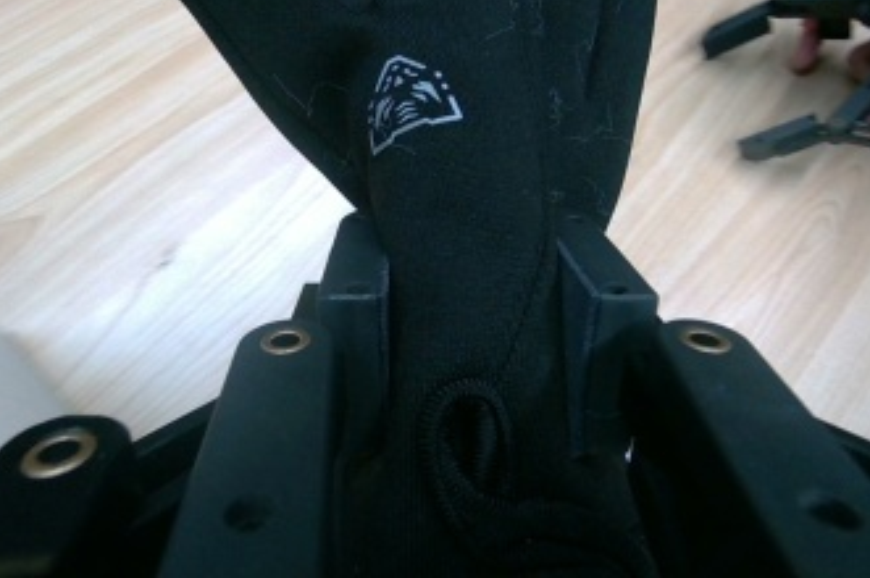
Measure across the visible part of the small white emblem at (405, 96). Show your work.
Physical span ~ 1.4 cm
Edges: (369, 111), (444, 81)
Span in the image = sqrt((444 - 369)**2 + (111 - 81)**2) = 81 px
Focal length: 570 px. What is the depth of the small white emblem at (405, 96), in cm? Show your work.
Depth = focal length * physical span / span in the image = 570 * 1.4 / 81 = 9.9 cm
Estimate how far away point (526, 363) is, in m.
0.09
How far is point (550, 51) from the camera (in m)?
0.11
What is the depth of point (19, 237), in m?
0.28
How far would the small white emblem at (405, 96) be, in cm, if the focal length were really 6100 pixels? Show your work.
Depth = focal length * physical span / span in the image = 6100 * 1.4 / 81 = 105.4 cm
